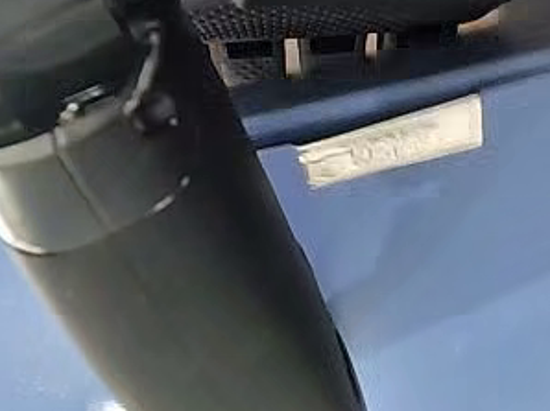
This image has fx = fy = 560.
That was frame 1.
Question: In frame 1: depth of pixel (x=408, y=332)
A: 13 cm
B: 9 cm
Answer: A

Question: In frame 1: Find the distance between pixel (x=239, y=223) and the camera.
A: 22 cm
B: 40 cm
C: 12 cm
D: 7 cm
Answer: D

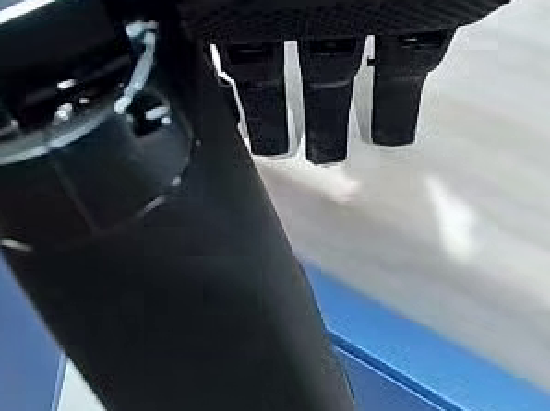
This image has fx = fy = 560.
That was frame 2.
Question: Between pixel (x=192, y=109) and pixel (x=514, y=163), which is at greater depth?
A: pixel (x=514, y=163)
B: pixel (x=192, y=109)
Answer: A

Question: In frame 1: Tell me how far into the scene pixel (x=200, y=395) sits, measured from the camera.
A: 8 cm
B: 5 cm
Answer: A

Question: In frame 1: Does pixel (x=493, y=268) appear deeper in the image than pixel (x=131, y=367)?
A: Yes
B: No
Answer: A

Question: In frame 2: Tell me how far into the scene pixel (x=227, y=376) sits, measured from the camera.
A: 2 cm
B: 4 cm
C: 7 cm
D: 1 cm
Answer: C

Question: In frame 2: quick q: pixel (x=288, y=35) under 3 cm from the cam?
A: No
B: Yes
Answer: A

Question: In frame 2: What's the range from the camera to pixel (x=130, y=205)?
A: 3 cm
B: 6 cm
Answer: B

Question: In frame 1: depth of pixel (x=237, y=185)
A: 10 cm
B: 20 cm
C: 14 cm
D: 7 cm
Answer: D

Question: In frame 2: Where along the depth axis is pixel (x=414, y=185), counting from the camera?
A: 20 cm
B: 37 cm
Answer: A

